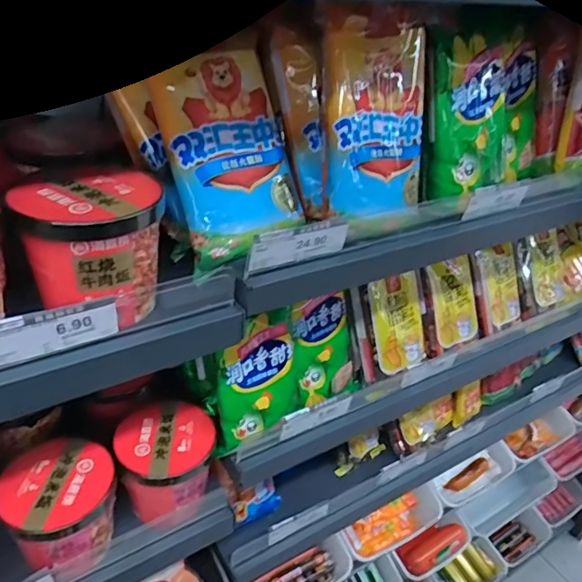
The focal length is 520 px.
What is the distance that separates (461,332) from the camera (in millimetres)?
776

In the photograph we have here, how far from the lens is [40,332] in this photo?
0.374 meters

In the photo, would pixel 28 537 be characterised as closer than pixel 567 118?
Yes

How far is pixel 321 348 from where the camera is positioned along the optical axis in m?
0.660

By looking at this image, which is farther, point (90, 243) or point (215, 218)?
point (215, 218)

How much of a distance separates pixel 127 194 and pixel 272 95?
0.647 ft

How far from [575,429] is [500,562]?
0.527m

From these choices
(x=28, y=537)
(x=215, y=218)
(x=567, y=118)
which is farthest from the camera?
(x=567, y=118)

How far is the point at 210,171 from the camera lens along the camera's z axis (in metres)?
0.456

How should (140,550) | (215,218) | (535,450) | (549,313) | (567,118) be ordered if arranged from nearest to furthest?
1. (215,218)
2. (140,550)
3. (567,118)
4. (549,313)
5. (535,450)

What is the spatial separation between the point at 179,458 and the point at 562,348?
3.336 feet

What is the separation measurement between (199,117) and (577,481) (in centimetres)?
185.3

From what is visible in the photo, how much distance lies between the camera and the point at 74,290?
39.3cm

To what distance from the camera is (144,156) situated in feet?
1.580

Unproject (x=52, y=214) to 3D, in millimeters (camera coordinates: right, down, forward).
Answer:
(-167, -54, 367)

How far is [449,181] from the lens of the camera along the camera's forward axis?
1.888ft

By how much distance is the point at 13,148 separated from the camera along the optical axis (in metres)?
0.491

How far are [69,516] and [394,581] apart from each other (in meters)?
0.925

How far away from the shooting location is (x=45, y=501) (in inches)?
20.19

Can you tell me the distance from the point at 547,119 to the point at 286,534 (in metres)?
0.694

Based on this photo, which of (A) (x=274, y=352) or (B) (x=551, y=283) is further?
(B) (x=551, y=283)

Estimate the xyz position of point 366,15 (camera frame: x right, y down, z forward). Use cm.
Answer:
(6.6, -24.1, 45.8)

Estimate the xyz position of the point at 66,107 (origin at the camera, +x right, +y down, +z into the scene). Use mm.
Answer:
(-247, -202, 577)
